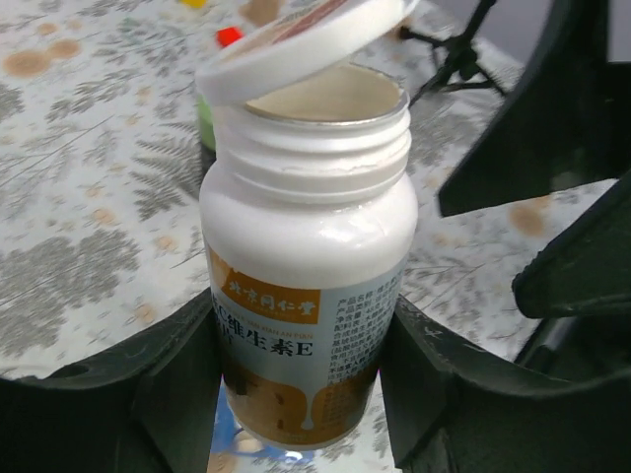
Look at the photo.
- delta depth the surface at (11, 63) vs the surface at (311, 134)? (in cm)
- 34.3 centimeters
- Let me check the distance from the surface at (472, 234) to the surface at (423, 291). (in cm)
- 8.9 centimeters
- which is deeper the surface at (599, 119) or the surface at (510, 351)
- the surface at (510, 351)
